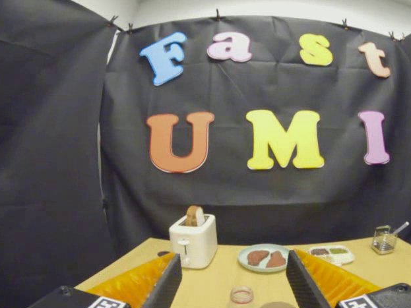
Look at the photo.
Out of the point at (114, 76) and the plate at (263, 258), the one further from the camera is the point at (114, 76).
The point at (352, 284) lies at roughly 6.9 cm from the camera.
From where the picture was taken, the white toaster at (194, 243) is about 60.9 cm away.
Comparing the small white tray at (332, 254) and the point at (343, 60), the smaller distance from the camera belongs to the small white tray at (332, 254).
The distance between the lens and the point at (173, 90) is 102.5 cm.
